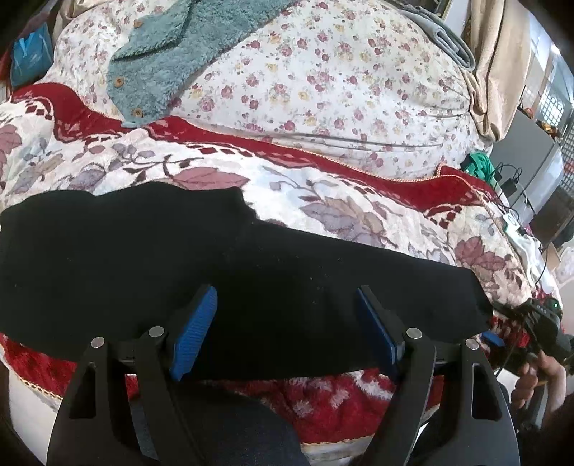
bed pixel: column 359, row 222
